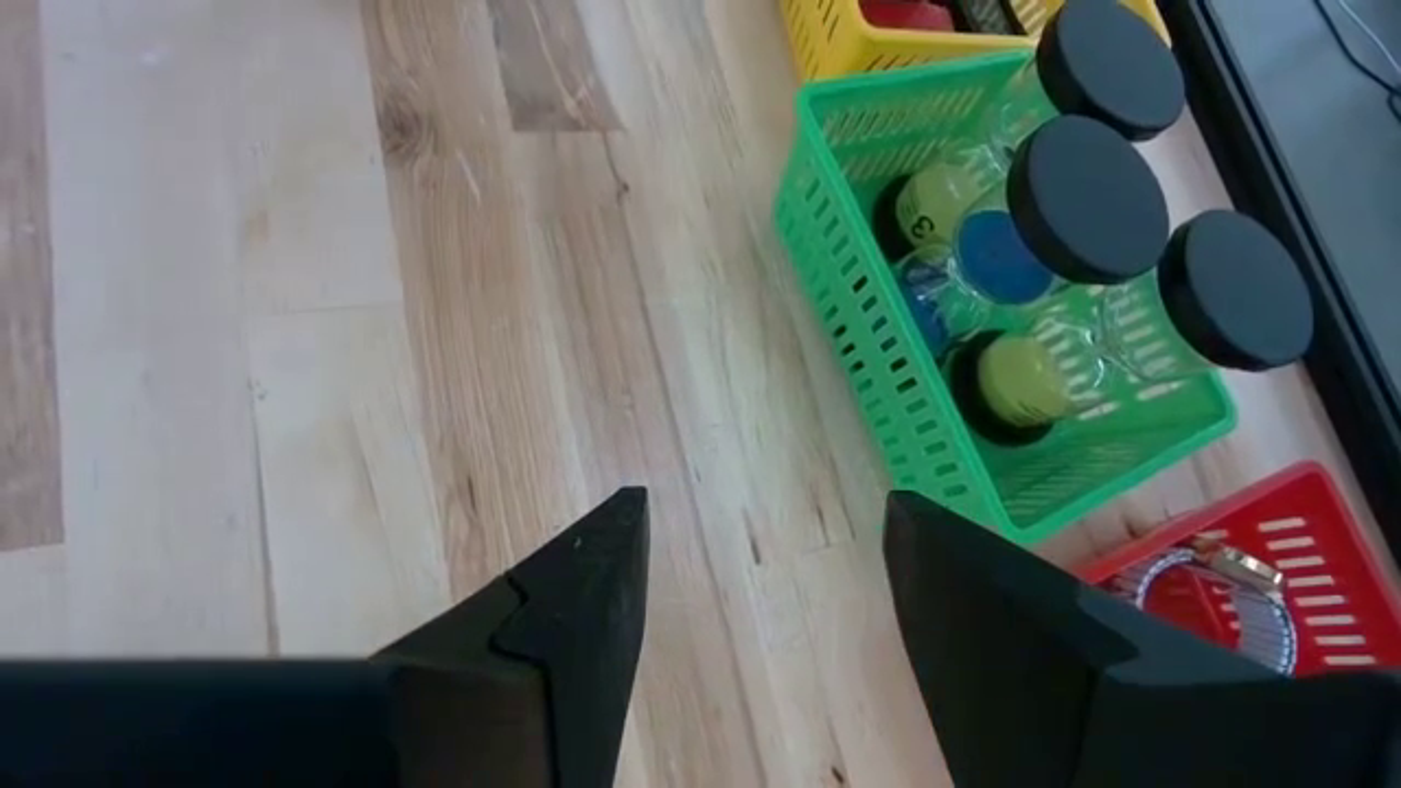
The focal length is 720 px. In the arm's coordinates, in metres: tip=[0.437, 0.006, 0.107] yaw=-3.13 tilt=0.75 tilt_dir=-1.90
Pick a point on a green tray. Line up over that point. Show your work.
Green tray: at (878, 119)
Where the gripper would land: (617, 583)
Gap right in the picture ≈ 0.076 m
Gap up in the picture ≈ 0.154 m
Picture right, in the arm's axes = (cos(yaw), sin(yaw)) = (cos(-3.13), sin(-3.13)) = (-1.000, -0.012)
Picture up, in the arm's axes = (-sin(yaw), cos(yaw)) = (0.012, -1.000)
Move = gap right × picture right + gap up × picture up = 0.076 × (-1.000, -0.012) + 0.154 × (0.012, -1.000) = (-0.074, -0.155) m
New position = tip + move = (0.437, 0.006) + (-0.074, -0.155) = (0.363, -0.149) m
Length of the move = √((-0.074)² + (-0.155)²) = 0.172 m
Lined up before moving (within 0.02 m)? 0.172 ≥ 0.02, so no
